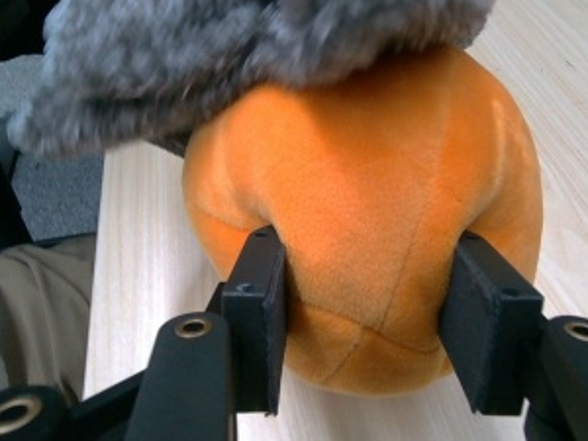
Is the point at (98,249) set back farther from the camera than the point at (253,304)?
Yes.
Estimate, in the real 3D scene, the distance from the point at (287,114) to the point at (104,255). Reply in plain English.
They're about 17.0 centimetres apart.
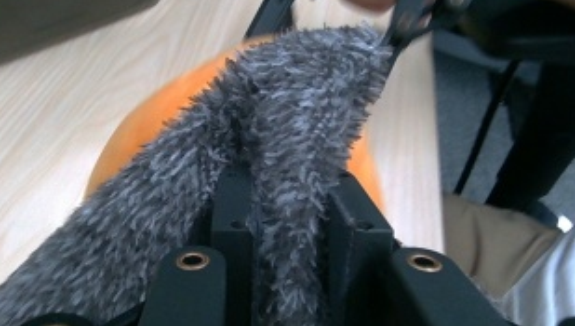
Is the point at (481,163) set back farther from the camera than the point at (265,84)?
Yes.
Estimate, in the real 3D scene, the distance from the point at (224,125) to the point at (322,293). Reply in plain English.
They're about 4.6 centimetres apart.
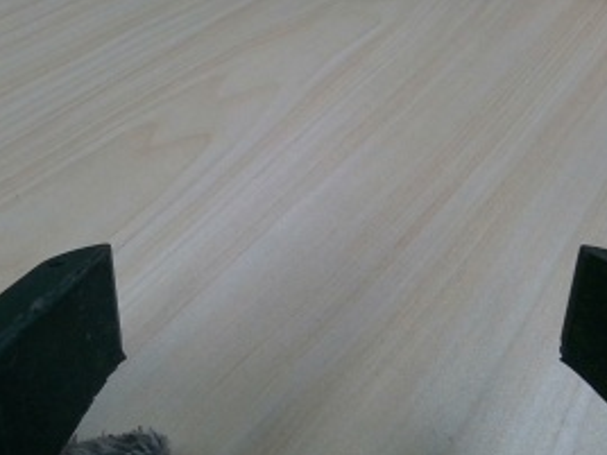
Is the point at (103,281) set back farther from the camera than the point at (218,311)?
No.
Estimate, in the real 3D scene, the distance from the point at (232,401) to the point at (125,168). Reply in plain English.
They're about 9.7 centimetres apart.
